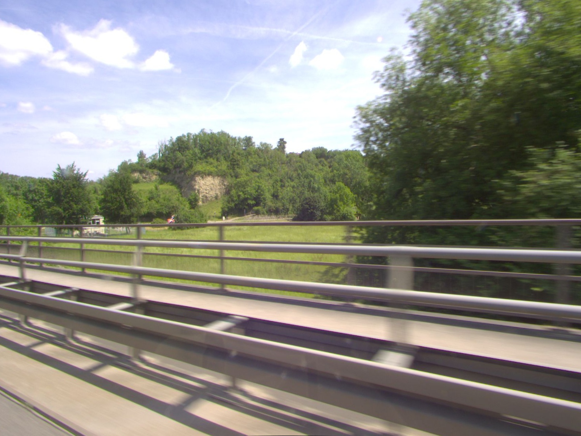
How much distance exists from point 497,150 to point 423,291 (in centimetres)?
430

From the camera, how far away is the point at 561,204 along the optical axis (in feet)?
25.0

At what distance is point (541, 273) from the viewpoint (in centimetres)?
750

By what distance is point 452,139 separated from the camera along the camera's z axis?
41.2ft

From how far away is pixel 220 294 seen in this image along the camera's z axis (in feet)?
80.0

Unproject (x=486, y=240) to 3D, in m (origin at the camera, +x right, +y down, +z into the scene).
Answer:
(4.91, 0.56, 9.01)

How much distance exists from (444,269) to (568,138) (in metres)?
4.35

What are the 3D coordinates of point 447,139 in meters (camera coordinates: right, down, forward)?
(5.23, -2.52, 12.00)

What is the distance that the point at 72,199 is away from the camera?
214ft

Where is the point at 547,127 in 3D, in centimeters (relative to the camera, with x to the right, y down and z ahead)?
(727, -244, 1020)

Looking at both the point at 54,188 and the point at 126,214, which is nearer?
the point at 54,188

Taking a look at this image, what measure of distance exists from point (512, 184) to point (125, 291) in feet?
27.1

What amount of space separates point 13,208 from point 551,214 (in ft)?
102

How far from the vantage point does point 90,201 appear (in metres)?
67.2

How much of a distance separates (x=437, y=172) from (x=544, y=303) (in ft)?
19.0

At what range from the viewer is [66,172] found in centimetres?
6423

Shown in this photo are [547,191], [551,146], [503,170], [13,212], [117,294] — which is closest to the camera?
[117,294]

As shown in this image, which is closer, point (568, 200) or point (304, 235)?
point (568, 200)

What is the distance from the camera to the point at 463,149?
10260 mm

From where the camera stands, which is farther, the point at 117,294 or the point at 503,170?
the point at 503,170

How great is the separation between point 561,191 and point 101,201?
79.0m

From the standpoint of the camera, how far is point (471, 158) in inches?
433

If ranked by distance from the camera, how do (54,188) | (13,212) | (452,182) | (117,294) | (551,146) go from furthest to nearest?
(54,188), (13,212), (452,182), (551,146), (117,294)
